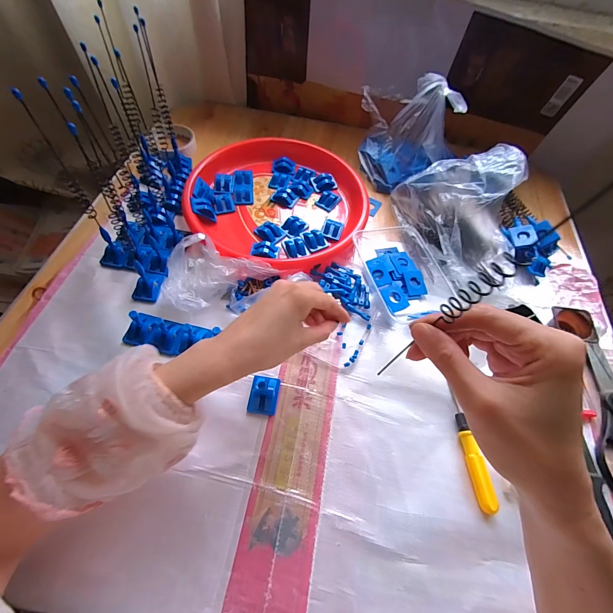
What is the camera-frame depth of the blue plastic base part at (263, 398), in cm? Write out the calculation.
Opposite edges: (267, 376), (260, 415)
True size parallel to the image plane ≈ 4.7 cm
Size in pixels = √((267 − 260)² + (415 − 376)²) = 40 px
Focal length ≈ 320 px
Depth = focal length × true size ÷ size in pixels = 320 × 4.7 ÷ 40 = 37.6 cm
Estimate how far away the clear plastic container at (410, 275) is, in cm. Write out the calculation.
Opposite edges: (382, 228), (422, 317)
True size parallel to the image plane ≈ 15.2 cm
Size in pixels = √((422 − 382)² + (317 − 228)²) = 98 px
Depth = focal length × true size ÷ size in pixels = 320 × 15.2 ÷ 98 = 49.6 cm
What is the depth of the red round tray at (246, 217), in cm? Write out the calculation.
Opposite edges: (181, 206), (369, 206)
True size parallel to the image plane ≈ 31.6 cm
Size in pixels = 369 − 181 = 188 px
Depth = focal length × true size ÷ size in pixels = 320 × 31.6 ÷ 188 = 53.8 cm
